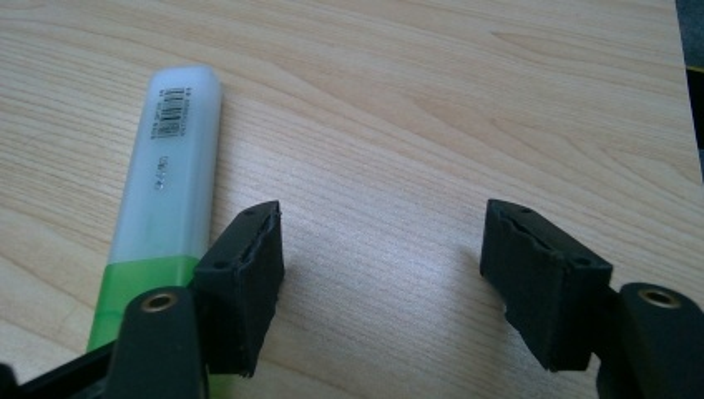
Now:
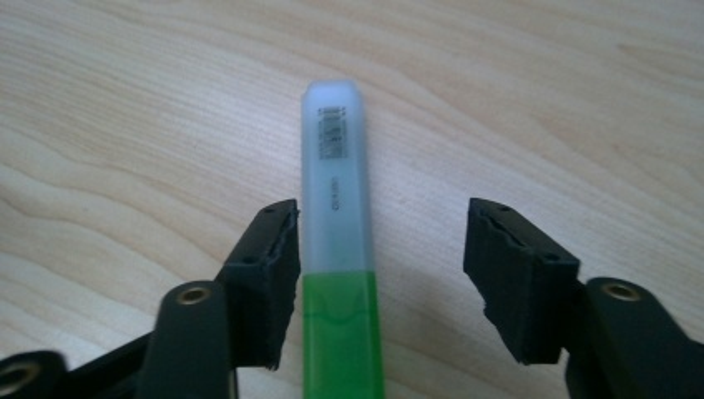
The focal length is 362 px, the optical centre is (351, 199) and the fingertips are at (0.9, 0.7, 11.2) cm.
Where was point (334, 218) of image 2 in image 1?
[155, 199]
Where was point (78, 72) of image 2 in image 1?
out of view
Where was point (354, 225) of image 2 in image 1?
[178, 206]
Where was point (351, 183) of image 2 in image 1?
[182, 162]
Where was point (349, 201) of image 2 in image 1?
[177, 181]
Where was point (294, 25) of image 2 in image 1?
[165, 25]
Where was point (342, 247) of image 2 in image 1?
[158, 230]
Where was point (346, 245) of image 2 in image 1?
[163, 228]
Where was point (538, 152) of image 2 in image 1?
[413, 129]
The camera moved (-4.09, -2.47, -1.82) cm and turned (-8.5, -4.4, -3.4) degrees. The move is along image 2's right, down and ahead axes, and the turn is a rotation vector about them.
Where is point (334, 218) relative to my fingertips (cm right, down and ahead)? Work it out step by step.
Same point in image 1: (155, 199)
Lens distortion: small
Corrected for the turn = (155, 199) rotated by (8.5, 4.4, 3.4) degrees = (189, 135)
Disparity in x = 189 - 334 = -145 px
Pixels from centre = 189 - 351 = -162 px
Depth = (focal length · move right - pixels from centre · move ahead) / disparity = (362 · (-4.09) - (-162) · (-1.82)) / (-145) = (-1480.58 - 294.84) / (-145) = -1775.42 / (-145) = 12.2 cm
Right of the camera = (x - centre x) · depth / focal length = (334 - 351) · 12.2 / 362 = -0.6 cm
Down from the camera = (y - centre y) · depth / focal length = (218 - 199) · 12.2 / 362 = 0.6 cm
From the fingertips = (right, down, depth) - fingertips = (-0.6, 0.6, 12.2) - (0.9, 0.7, 11.2) = (-1.5, -0.1, 1.0) cm
Between the fingers? maybe
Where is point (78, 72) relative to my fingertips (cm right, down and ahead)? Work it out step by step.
Same point in image 1: out of view, so can't triangulate
Depth ≈ 17.4 cm
Right of the camera = (x - centre x) · depth / focal length = (78 - 351) · 17.4 / 362 = -13.1 cm
Down from the camera = (y - centre y) · depth / focal length = (72 - 199) · 17.4 / 362 = -6.1 cm
From the fingertips = (right, down, depth) - fingertips = (-13.1, -6.1, 17.4) - (0.9, 0.7, 11.2) = (-14.0, -6.8, 6.2) cm
Between the fingers? no
